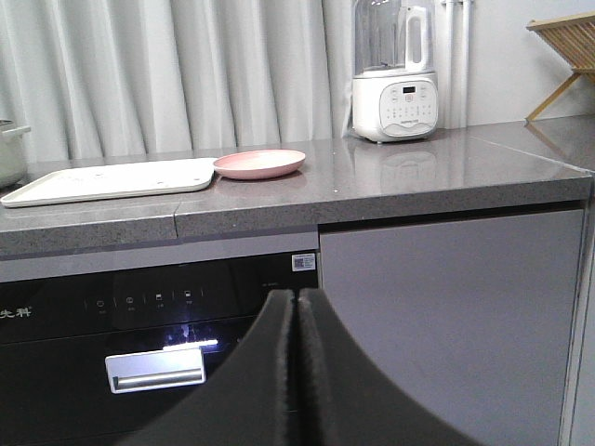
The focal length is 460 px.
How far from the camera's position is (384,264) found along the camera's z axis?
0.79m

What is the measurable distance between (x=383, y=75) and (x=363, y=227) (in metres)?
0.51

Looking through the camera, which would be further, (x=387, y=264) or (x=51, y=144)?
(x=51, y=144)

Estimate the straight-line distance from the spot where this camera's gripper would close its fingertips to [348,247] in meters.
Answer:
0.66

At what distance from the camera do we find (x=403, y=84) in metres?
1.11

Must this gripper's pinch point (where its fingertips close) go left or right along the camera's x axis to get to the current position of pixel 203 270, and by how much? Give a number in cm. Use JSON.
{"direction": "left", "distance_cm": 15.4}

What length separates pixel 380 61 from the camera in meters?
1.27

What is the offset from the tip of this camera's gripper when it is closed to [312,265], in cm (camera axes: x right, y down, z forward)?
(2.9, 6.5, 66.3)

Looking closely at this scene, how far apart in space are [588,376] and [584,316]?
119 mm

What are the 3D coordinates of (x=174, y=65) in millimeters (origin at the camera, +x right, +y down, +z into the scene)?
(-327, -388, 1247)

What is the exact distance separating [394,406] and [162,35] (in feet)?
4.29

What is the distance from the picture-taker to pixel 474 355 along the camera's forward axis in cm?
86.0

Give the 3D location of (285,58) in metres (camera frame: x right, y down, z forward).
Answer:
(-0.028, -0.423, 1.290)

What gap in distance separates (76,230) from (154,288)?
0.501ft

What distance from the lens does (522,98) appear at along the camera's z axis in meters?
1.33

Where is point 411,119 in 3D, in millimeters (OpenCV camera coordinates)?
(284, -222, 1137)

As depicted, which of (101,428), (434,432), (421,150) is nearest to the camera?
(434,432)

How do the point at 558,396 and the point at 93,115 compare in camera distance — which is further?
the point at 93,115

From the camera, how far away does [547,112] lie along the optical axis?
133.3 centimetres

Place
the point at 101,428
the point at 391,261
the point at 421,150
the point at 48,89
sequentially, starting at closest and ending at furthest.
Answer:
the point at 391,261
the point at 101,428
the point at 421,150
the point at 48,89

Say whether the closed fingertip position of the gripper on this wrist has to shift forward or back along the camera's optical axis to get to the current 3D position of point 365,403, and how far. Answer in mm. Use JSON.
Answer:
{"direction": "back", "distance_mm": 51}

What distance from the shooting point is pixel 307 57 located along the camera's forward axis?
127.7cm

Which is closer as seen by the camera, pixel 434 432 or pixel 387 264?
pixel 434 432

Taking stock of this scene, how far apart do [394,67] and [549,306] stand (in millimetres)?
673

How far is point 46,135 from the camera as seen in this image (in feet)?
4.23

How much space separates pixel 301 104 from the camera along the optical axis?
132.8cm

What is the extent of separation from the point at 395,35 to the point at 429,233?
66.3 cm
